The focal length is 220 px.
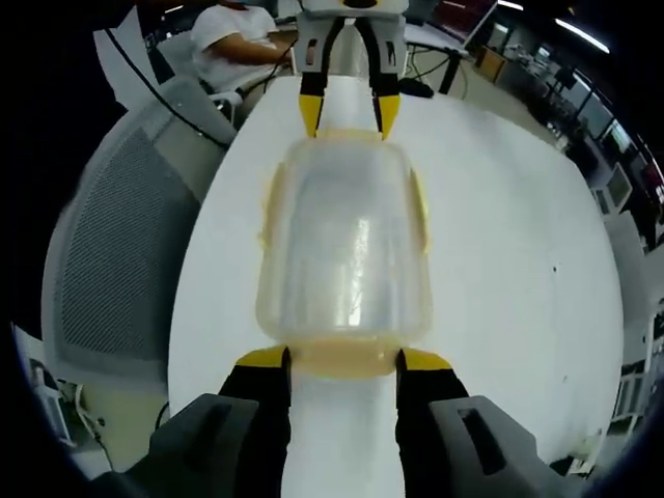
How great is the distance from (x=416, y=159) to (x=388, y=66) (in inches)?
7.43

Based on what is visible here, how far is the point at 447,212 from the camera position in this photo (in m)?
0.272

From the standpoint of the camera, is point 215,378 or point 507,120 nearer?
point 215,378

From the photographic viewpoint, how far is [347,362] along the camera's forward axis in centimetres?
11.3

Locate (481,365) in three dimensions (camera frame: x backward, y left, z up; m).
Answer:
(-0.195, -0.168, -0.134)

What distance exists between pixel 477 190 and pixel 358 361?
32.3 cm

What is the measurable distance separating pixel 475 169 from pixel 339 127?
0.820 ft

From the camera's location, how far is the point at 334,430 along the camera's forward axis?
0.168m

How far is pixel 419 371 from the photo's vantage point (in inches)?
3.15

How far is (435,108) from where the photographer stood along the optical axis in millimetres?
392

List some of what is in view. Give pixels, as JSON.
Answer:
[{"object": "container", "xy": [346, 249]}, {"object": "chair", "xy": [114, 259]}]

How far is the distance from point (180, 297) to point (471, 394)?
0.365 m

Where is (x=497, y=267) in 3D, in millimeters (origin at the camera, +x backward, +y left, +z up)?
(-245, -215, -20)

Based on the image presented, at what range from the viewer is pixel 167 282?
238 millimetres

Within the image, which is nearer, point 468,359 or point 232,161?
point 468,359

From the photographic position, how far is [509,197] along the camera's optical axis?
0.981ft

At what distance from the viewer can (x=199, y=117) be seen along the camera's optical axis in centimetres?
24.7

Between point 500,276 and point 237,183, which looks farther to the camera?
point 237,183
